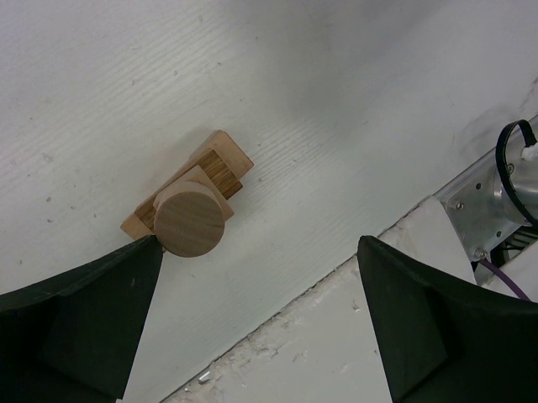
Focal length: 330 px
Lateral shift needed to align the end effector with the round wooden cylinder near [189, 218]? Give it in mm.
Left: 27 mm
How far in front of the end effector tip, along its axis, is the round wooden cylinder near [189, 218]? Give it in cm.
Around 0.6 cm
